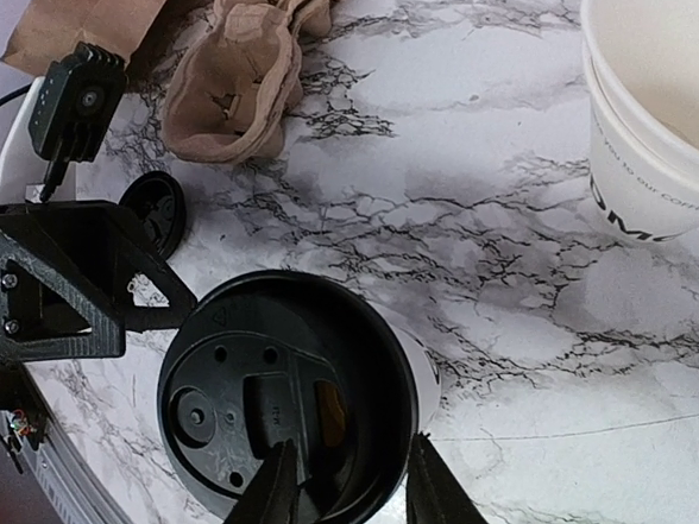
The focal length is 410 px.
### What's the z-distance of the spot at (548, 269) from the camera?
around 8 inches

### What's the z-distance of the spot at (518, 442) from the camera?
around 7 inches

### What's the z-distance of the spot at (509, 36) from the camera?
around 9 inches

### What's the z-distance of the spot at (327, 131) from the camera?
around 11 inches

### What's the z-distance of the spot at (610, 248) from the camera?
around 7 inches

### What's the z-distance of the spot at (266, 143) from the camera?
around 10 inches

